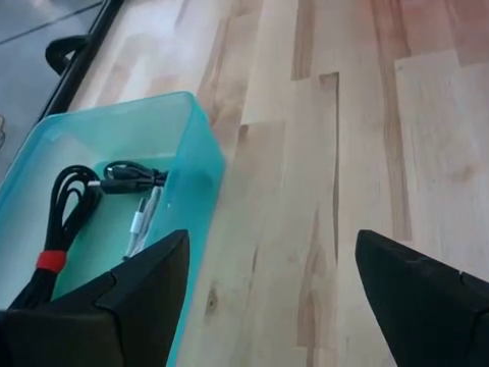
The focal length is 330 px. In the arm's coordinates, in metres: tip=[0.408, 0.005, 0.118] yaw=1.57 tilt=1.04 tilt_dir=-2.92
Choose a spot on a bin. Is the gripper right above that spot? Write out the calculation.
Bin: pixel (191, 153)
Where the gripper would land: (339, 343)
Error right in the picture ≈ -0.076 m
Error up in the picture ≈ 0.120 m
Picture right, in the arm's axes = (cos(yaw), sin(yaw)) = (cos(1.57), sin(1.57)) = (0.001, 1.000)
Picture up, in the arm's axes = (-sin(yaw), cos(yaw)) = (-1.000, 0.001)
Move = error right * picture right + error up * picture up = -0.076 * (0.001, 1.000) + 0.120 * (-1.000, 0.001) = (-0.120, -0.076) m
Target = tip + move = (0.408, 0.005) + (-0.120, -0.076) = (0.288, -0.071) m
Length of the move = sqrt((-0.120)^2 + (-0.076)^2) = 0.142 m
Lined up (within 0.02 m)? 0.142 >= 0.02, so no
